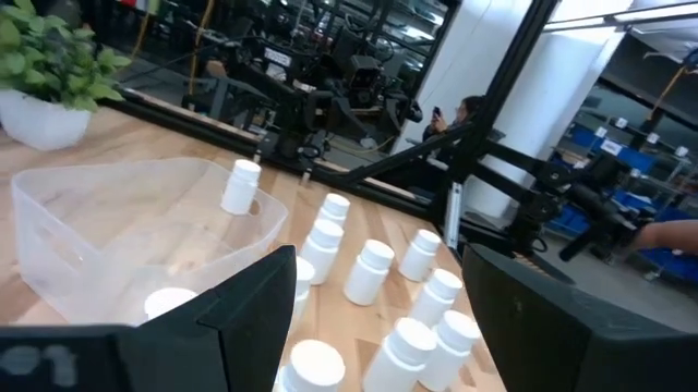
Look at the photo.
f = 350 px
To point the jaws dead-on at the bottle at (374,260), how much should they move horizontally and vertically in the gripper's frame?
right: 1.5 centimeters, down: 14.6 centimeters
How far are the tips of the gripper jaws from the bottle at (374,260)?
29.5 centimeters
